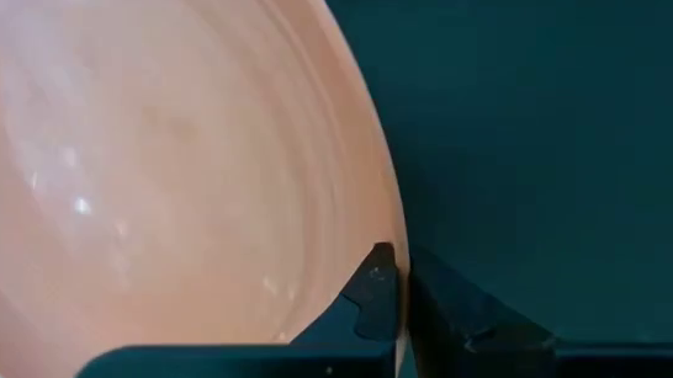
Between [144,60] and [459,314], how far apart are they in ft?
0.42

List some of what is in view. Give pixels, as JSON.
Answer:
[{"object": "tray", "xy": [556, 115]}]

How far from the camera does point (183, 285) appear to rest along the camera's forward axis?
156 millimetres

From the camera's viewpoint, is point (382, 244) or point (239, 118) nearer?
point (382, 244)

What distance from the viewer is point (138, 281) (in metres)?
0.16

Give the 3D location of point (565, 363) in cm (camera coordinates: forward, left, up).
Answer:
(3.3, -2.0, -1.5)

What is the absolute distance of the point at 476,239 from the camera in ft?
0.80

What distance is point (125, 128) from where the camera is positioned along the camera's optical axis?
0.488ft

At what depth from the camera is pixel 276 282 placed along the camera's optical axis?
0.479 feet

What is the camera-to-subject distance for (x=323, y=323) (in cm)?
6.3

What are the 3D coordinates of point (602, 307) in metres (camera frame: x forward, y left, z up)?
(0.232, -0.163, -0.073)

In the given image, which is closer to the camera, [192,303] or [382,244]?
[382,244]

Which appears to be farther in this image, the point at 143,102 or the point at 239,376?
the point at 143,102

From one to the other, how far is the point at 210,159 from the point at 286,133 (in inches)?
1.21

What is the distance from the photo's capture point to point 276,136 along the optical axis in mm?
132

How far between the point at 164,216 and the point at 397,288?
0.11 metres

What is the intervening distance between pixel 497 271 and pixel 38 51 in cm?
24.8

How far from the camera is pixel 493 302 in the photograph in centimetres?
6.8
